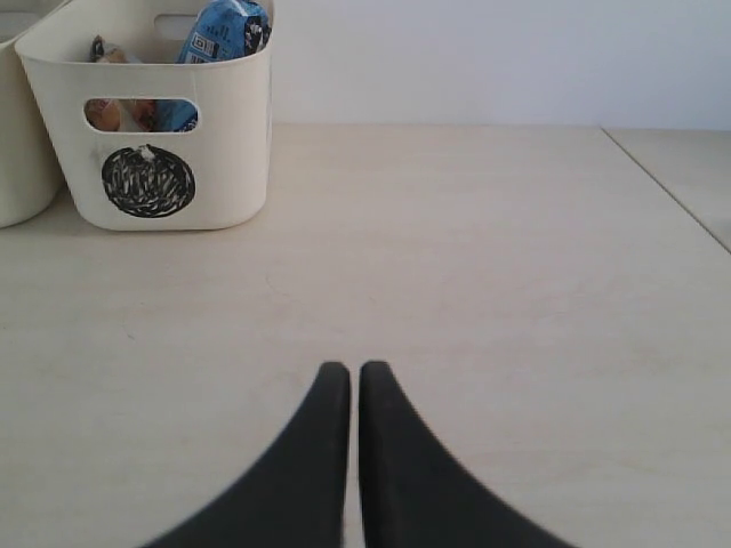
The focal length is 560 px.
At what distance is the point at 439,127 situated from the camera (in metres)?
0.676

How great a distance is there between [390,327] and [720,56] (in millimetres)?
537

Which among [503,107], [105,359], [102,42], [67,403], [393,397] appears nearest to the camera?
[393,397]

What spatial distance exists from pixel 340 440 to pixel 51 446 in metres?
0.286

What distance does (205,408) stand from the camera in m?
0.331

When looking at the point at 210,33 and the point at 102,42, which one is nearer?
the point at 210,33

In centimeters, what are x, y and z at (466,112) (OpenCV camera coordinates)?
(12.2, -16.4, 67.0)

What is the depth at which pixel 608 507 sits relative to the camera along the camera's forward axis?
0.291m

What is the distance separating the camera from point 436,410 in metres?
0.336

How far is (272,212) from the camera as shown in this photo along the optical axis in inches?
19.94

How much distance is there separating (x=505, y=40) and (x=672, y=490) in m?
0.480

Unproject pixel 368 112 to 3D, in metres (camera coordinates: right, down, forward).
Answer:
(0.006, -0.162, 0.662)

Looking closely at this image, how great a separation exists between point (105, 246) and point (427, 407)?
0.952ft

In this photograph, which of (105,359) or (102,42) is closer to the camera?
(105,359)

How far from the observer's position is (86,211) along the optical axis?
1.505 ft

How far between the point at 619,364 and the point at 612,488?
9.6 centimetres

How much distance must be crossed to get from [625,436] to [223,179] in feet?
1.083

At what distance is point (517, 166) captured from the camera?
601mm

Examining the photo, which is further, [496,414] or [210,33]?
[210,33]

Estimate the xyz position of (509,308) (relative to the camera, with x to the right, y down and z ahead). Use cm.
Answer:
(10.7, 4.3, 41.3)

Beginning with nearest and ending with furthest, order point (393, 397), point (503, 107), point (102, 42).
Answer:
1. point (393, 397)
2. point (102, 42)
3. point (503, 107)

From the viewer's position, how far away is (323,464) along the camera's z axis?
78 mm

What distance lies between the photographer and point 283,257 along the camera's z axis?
0.453 meters
